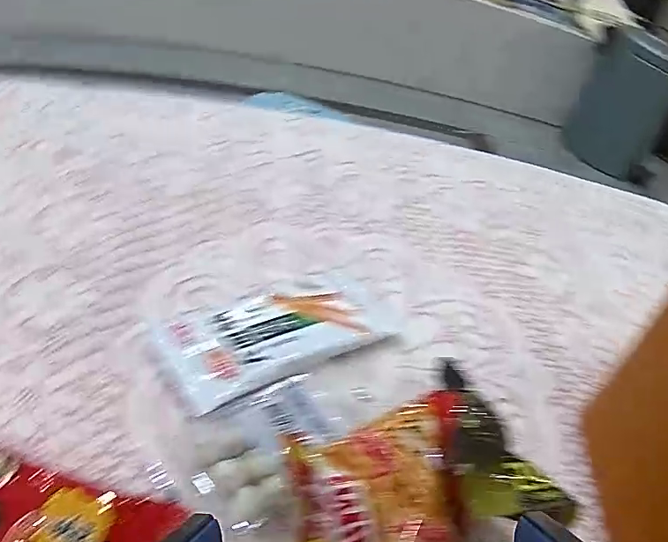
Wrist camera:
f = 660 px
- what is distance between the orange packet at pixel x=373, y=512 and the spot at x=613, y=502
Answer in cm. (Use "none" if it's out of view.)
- 15.5 centimeters
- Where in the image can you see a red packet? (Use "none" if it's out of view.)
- x=11, y=521
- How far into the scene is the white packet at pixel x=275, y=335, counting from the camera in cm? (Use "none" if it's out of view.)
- 35.8 centimeters
